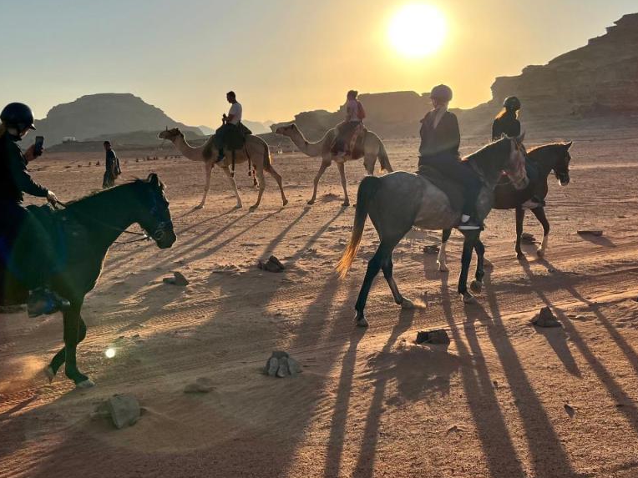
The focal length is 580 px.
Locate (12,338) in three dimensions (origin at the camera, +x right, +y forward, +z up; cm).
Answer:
(-410, 760, -133)

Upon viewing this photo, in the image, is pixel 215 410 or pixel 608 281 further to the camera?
pixel 608 281

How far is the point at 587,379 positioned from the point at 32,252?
5.80m

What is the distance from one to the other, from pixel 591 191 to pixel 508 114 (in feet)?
36.6

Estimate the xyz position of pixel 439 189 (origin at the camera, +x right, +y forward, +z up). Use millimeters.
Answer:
(1758, 8753, 739)

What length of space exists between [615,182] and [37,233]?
22.7 m

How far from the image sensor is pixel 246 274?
34.9ft

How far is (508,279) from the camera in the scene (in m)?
10.3

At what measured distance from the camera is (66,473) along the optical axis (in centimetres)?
461

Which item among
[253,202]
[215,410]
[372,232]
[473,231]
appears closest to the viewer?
[215,410]

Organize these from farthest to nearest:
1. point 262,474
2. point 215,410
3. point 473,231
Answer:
point 473,231, point 215,410, point 262,474

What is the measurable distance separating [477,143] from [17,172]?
57.8 metres

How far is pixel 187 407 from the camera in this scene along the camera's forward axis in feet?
18.6

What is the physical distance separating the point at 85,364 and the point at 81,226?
66.7 inches

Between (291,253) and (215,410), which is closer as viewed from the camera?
(215,410)

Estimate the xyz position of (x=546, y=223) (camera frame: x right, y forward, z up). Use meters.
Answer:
(4.48, 12.02, 0.33)

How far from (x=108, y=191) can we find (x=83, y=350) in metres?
2.11

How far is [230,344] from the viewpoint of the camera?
7414 mm

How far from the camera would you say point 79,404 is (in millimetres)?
5741

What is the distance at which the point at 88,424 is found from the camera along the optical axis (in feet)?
17.5

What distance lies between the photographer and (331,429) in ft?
17.5

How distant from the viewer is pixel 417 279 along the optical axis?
1042cm
